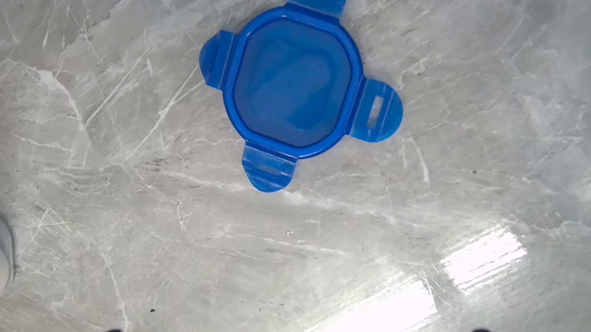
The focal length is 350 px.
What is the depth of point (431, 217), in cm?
21.0
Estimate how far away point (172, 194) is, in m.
0.243
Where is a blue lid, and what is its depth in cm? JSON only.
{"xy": [284, 68], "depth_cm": 21.2}
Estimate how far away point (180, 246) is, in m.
0.245
